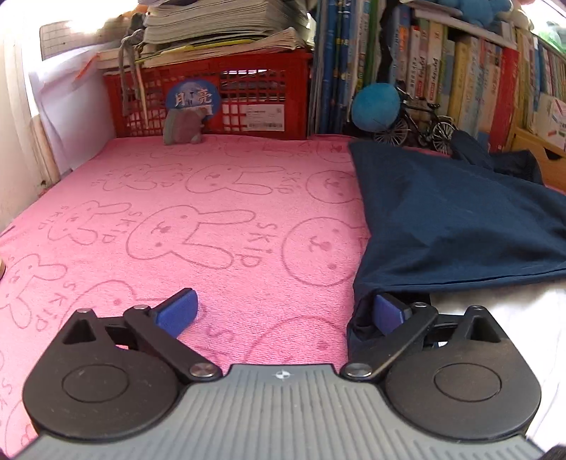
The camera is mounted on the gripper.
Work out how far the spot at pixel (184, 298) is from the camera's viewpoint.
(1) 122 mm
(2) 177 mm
(1) 122 mm

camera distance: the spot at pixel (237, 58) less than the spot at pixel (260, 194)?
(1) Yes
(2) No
(2) No

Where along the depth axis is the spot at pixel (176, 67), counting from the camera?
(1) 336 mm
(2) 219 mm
(1) 336 mm

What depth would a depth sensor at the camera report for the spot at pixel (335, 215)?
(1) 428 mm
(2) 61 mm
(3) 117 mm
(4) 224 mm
(4) 224 mm

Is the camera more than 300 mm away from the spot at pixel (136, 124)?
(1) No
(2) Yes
(2) Yes

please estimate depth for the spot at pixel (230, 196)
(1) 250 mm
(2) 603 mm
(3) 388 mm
(1) 250 mm

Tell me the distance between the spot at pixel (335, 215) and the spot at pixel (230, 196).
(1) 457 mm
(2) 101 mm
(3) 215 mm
(2) 101 mm

